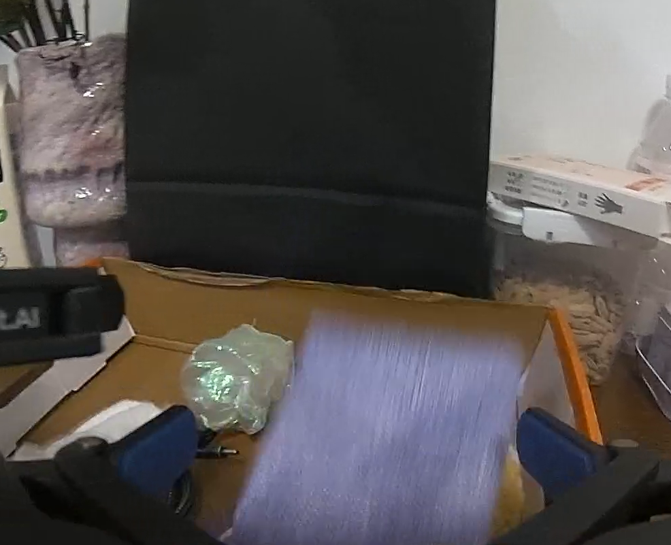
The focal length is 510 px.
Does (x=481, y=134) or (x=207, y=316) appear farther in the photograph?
(x=207, y=316)

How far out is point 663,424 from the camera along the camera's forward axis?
274 mm

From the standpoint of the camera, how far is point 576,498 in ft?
0.216

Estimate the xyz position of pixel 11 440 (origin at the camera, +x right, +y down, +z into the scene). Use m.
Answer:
(-0.199, 0.099, 0.249)

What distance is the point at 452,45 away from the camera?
25.3 cm

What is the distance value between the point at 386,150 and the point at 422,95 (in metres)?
0.039

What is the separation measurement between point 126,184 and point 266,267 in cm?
12.6

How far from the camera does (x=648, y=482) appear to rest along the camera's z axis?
0.230ft

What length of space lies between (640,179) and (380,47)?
0.174 metres

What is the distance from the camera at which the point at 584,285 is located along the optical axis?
0.301m

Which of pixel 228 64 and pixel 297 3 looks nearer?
pixel 297 3

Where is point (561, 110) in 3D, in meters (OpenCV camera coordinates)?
(0.175, -0.129, 0.355)

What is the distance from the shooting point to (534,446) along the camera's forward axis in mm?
114

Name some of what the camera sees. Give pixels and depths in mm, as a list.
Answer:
- flat white box (594, 196): 257 mm

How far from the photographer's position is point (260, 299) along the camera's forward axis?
33.2cm

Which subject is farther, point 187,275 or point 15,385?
point 187,275

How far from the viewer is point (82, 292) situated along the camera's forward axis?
0.104 meters

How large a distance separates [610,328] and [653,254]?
0.070 metres
